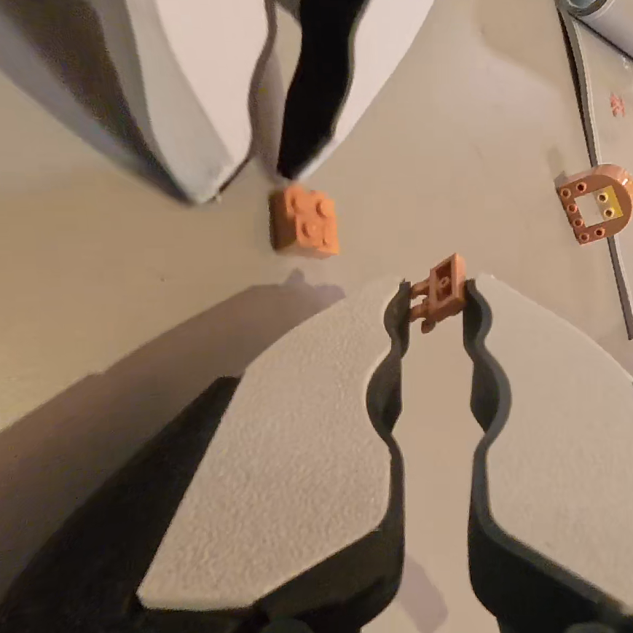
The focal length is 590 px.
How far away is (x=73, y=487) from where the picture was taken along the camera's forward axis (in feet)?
0.39

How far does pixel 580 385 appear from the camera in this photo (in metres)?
0.09

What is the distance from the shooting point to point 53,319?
12.4cm

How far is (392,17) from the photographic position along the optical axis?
128mm

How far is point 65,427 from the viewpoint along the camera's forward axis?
121 mm

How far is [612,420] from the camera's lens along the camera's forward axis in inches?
3.14

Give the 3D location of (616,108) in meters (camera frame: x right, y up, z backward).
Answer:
(0.189, 0.130, -0.334)

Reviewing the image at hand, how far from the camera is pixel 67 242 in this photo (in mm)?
128

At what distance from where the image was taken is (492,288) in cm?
11.5

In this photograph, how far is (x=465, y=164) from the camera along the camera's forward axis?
22.2 centimetres
